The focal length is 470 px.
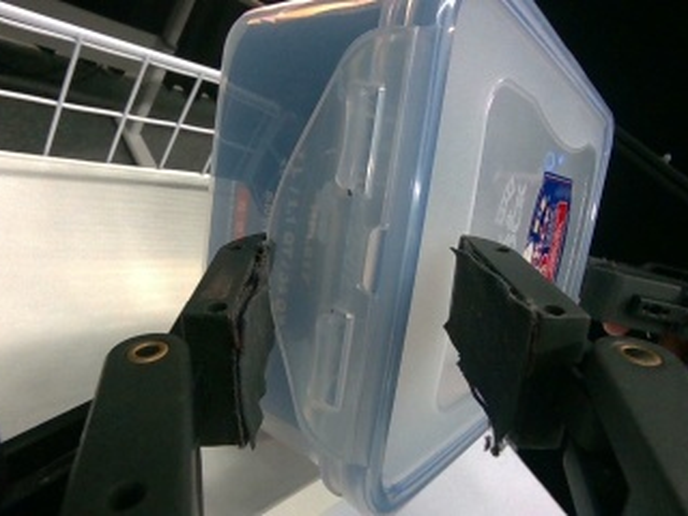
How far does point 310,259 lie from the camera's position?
10.6 cm

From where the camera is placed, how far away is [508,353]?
3.18 inches

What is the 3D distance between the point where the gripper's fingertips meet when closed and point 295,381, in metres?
0.029

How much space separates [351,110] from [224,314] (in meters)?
0.048

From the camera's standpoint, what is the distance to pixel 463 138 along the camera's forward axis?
0.395ft

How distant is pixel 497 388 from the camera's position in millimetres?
86

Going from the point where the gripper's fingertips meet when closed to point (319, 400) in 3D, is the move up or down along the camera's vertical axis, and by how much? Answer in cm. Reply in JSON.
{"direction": "down", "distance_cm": 2.7}

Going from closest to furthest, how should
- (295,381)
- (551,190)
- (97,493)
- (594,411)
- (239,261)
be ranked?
(97,493)
(594,411)
(239,261)
(295,381)
(551,190)

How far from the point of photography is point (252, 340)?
84mm

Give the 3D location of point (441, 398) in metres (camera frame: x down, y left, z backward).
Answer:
(0.045, -0.031, -0.150)

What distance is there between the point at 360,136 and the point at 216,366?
5.2cm

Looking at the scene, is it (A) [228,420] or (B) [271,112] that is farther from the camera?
(B) [271,112]

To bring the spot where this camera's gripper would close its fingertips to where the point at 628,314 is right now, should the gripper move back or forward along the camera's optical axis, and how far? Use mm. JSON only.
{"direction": "forward", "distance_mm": 100}

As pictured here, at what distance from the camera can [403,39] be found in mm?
88

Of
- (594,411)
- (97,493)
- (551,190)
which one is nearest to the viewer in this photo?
(97,493)

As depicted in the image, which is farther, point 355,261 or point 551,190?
point 551,190

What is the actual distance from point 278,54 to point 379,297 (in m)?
0.062

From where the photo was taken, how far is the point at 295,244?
109 mm

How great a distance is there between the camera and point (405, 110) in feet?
0.293

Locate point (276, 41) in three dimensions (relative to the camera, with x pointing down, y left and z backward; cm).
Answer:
(-5.2, 1.6, -11.1)

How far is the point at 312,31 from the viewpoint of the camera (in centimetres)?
10.4

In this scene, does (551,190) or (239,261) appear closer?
(239,261)

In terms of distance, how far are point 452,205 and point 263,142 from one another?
51 millimetres

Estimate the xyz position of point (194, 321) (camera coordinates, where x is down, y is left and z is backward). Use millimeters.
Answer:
(10, 24, -74)

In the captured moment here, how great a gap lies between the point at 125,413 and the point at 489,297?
0.064 metres

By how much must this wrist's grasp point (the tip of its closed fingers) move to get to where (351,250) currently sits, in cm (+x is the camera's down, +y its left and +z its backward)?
(-0.9, 0.2, 1.6)

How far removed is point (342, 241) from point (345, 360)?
0.087 feet
